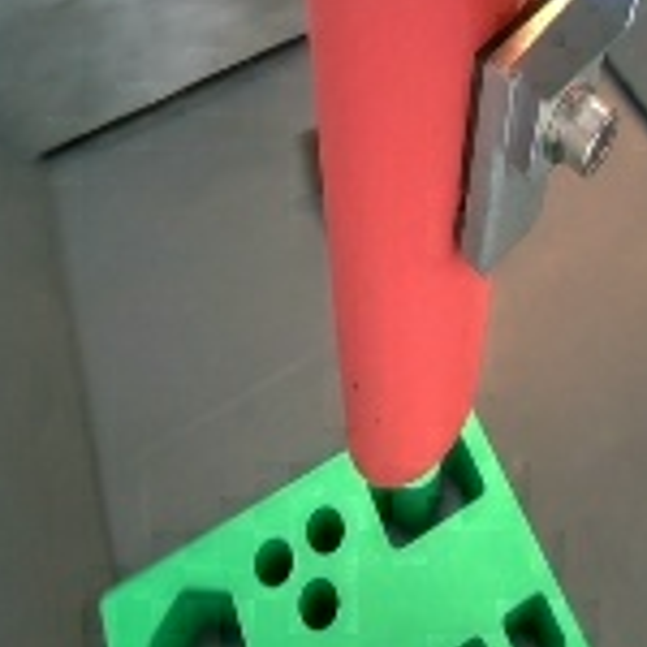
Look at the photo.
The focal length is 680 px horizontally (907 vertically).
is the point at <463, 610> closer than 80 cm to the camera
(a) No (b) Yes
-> b
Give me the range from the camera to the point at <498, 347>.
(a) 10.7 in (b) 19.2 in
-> b
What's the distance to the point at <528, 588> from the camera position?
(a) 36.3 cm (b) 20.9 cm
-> a
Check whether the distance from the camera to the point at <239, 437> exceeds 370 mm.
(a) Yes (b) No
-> a
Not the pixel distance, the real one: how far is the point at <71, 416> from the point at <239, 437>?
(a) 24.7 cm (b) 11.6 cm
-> b
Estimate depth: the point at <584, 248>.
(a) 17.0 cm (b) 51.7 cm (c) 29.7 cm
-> b
